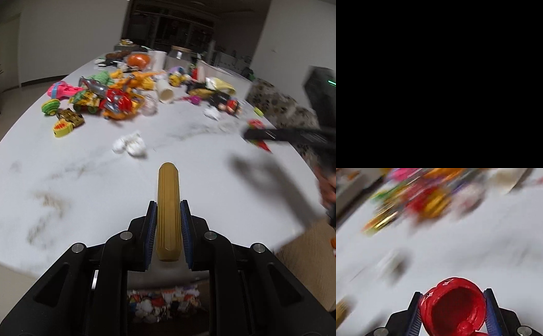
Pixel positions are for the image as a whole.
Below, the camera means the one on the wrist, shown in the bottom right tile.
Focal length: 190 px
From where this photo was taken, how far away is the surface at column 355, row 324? roughly 0.226 m
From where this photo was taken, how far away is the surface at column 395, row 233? roughly 0.317 m
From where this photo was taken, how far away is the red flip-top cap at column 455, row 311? roughly 0.106 m
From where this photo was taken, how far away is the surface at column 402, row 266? roughly 0.260 m
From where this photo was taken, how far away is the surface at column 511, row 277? roughly 0.187 m
